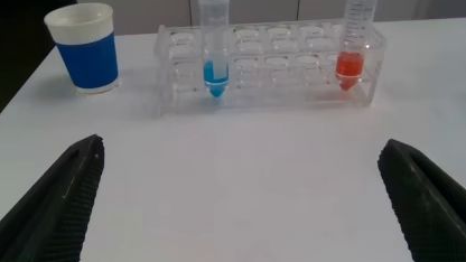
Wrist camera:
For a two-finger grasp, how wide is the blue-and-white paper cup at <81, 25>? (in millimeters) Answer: 63 millimeters
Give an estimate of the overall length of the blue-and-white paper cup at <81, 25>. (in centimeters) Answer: 10.6 centimeters
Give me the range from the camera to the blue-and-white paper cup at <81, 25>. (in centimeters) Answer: 39.5 centimeters
